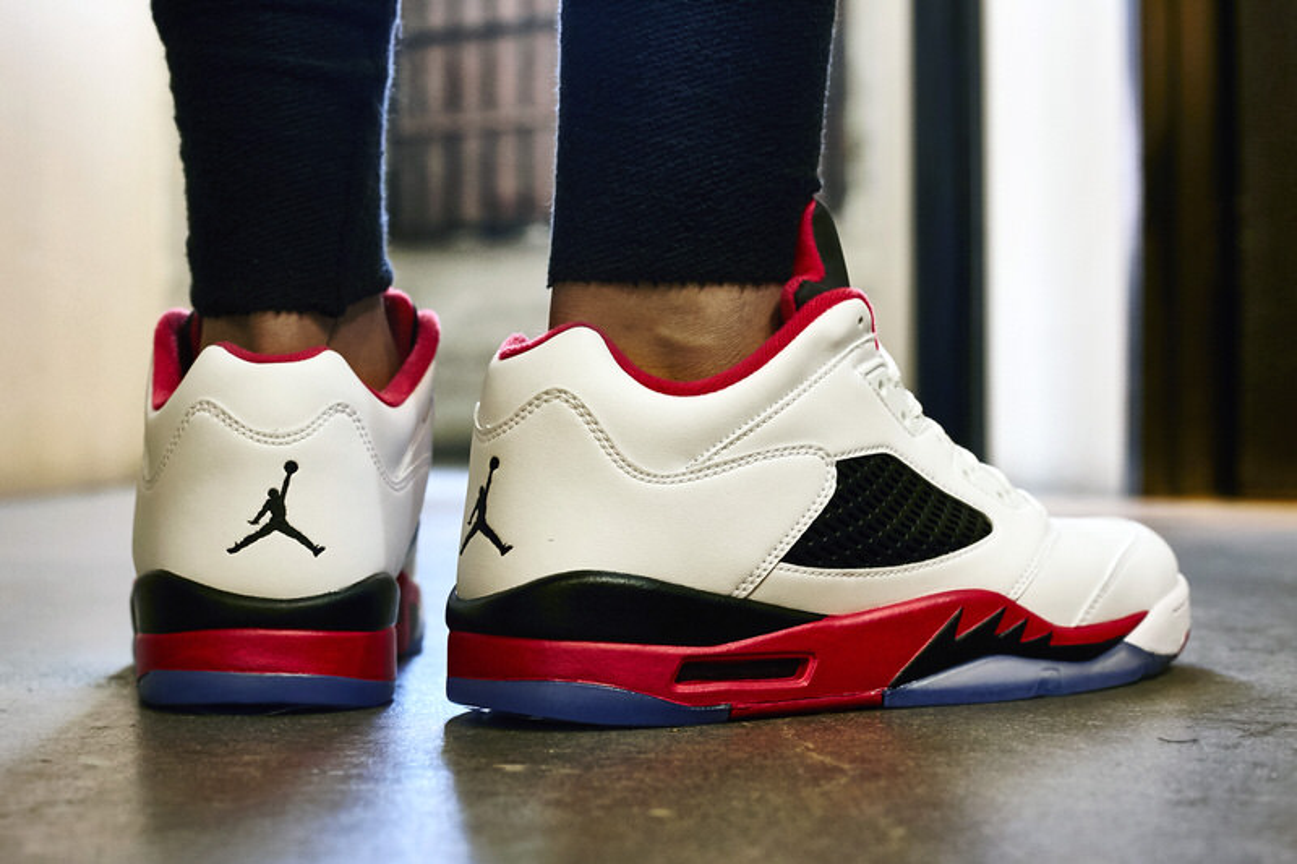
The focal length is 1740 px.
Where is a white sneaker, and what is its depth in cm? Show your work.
Position in the image: (772, 542)
Edge pixels: (467, 503), (1187, 587)
Apparent span = √((1187 - 467)² + (587 - 503)²) = 725 px
Actual span ≈ 26.5 cm
Distance from the camera = focal length × actual span / apparent span = 1740 × 26.5 / 725 = 63.6 cm
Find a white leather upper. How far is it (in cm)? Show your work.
Position in the image: (759, 483)
Edge pixels: (477, 440), (1172, 556)
Apparent span = √((1172 - 477)² + (556 - 440)²) = 705 px
Actual span ≈ 25.6 cm
Distance from the camera = focal length × actual span / apparent span = 1740 × 25.6 / 705 = 63.2 cm
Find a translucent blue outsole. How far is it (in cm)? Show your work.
Position in the image: (903, 696)
Edge pixels: (451, 701), (1171, 657)
Apparent span = √((1171 - 451)² + (701 - 657)²) = 721 px
Actual span ≈ 27.6 cm
Distance from the camera = focal length × actual span / apparent span = 1740 × 27.6 / 721 = 66.6 cm
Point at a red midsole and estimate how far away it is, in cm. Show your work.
Position in the image: (814, 644)
Edge pixels: (449, 673), (1140, 620)
Apparent span = √((1140 - 449)² + (673 - 620)²) = 693 px
Actual span ≈ 25.6 cm
Distance from the camera = focal length × actual span / apparent span = 1740 × 25.6 / 693 = 64.3 cm
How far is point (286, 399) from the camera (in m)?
0.638
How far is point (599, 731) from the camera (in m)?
0.617
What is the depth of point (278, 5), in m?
0.652
